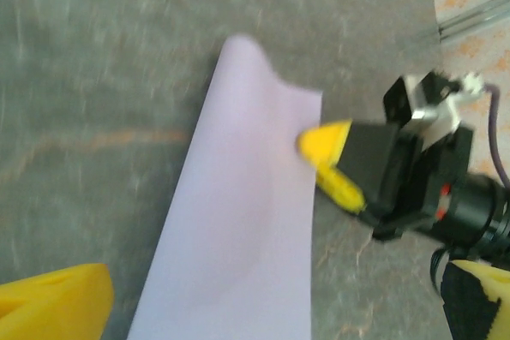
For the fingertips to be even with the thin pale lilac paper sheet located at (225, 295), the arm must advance 0.058m.
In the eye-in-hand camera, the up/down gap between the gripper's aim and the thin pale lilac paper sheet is 0.073m down.
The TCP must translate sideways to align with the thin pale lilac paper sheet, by 0.026m left.
